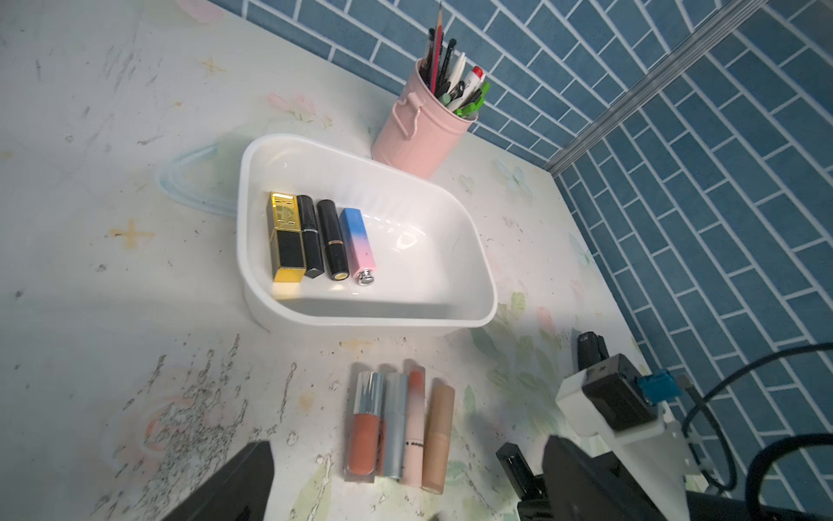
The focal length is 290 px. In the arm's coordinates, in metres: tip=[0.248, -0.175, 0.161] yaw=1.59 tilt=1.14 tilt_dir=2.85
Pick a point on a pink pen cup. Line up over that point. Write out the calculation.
Pink pen cup: pixel (421, 134)
Going straight down, the gripper lands at: (285, 465)
Offset right in the image: about 0.069 m
Offset up in the image: about 0.316 m
Image right, in the arm's axes = (cos(yaw), sin(yaw)) = (cos(1.59), sin(1.59)) = (-0.019, 1.000)
Image up, in the arm's axes = (-sin(yaw), cos(yaw)) = (-1.000, -0.019)
Move = offset right * image right + offset up * image up = 0.069 * (-0.019, 1.000) + 0.316 * (-1.000, -0.019) = (-0.317, 0.063) m
New position = tip + move = (0.248, -0.175) + (-0.317, 0.063) = (-0.069, -0.112) m
Distance to move = sqrt((-0.317)^2 + 0.063^2) = 0.323 m
Lined up before moving (within 0.02 m)? 0.323 >= 0.02, so no
